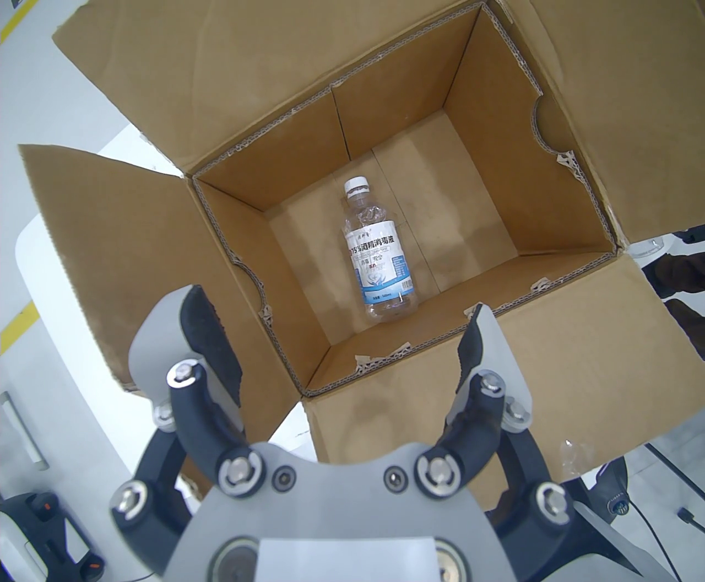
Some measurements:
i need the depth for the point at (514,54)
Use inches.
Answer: About 7.7 inches from the camera.
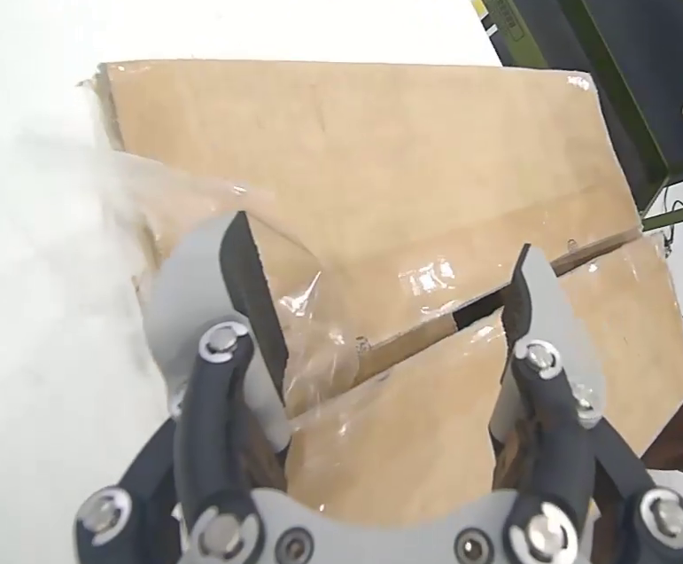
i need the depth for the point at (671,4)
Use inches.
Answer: About 36.9 inches from the camera.
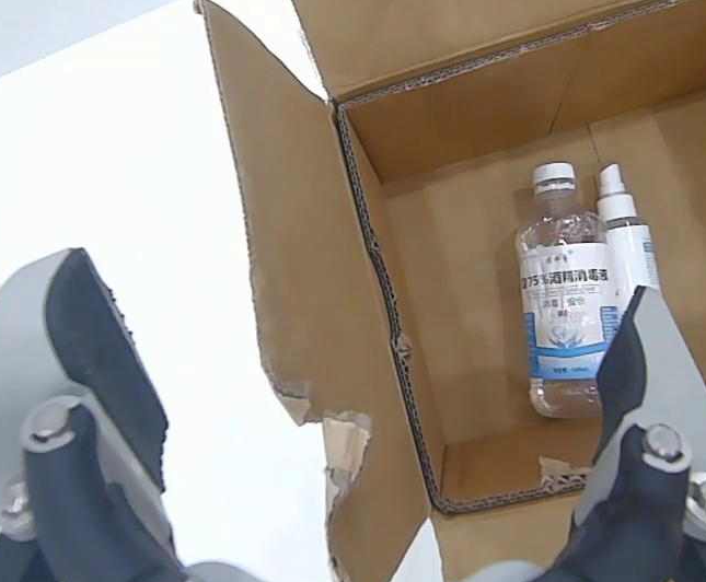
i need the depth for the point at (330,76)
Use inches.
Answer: About 11.4 inches from the camera.
